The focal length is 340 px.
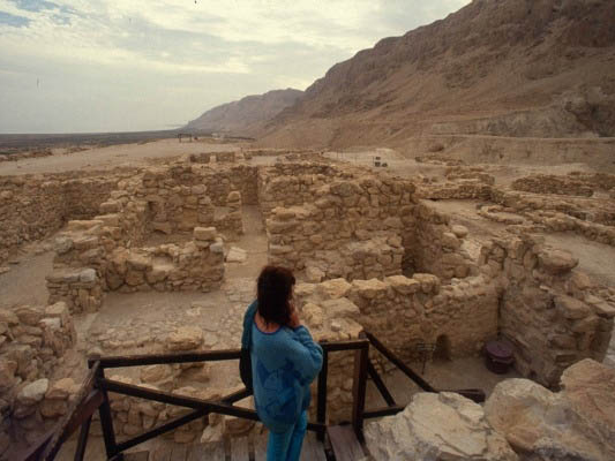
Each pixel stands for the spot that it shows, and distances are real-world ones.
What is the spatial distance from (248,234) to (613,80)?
51.2 meters

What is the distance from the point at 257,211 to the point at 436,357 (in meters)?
10.1

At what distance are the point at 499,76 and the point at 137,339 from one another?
65.3 meters

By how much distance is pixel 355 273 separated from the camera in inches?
291

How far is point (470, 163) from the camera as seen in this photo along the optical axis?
3270 cm

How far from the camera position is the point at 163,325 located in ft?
19.8

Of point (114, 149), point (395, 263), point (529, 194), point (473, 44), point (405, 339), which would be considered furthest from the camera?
point (473, 44)

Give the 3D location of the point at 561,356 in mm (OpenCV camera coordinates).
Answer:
(3723, 1871, 5387)

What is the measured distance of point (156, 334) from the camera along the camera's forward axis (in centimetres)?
575

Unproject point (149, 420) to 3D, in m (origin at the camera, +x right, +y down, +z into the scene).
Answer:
(-2.00, 2.38, 4.14)

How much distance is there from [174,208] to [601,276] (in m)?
12.5

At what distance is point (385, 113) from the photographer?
202 ft

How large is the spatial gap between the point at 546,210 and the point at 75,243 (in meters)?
17.1

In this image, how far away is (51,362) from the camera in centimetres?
471

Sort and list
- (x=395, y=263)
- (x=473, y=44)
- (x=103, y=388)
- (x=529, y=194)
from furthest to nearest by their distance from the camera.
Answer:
(x=473, y=44)
(x=529, y=194)
(x=395, y=263)
(x=103, y=388)

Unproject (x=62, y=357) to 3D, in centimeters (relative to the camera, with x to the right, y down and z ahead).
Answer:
(-383, 199, 504)

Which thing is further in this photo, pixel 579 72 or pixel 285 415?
pixel 579 72

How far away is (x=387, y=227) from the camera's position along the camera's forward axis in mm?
8120

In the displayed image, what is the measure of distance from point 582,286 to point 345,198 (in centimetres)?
416

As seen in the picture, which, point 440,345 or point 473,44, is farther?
point 473,44

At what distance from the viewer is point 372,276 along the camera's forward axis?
7498 millimetres

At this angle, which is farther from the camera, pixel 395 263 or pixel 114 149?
pixel 114 149

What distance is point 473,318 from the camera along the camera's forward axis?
6.45 meters
